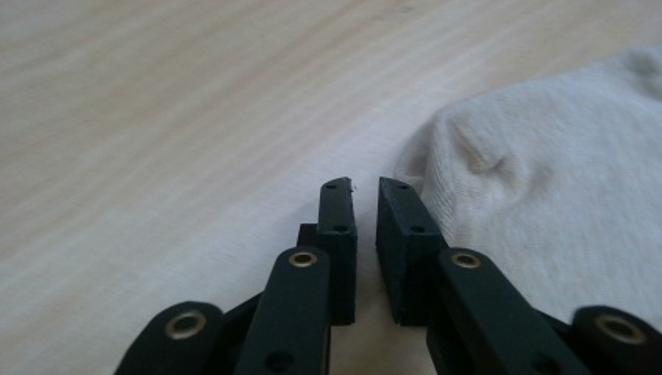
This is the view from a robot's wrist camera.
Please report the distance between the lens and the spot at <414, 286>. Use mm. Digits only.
77
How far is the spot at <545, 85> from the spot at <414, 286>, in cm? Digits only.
10.1
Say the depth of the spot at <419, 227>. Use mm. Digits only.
76
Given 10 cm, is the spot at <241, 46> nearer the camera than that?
Nope.
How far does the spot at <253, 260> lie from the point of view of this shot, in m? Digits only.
0.113
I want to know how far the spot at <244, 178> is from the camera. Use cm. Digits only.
12.6
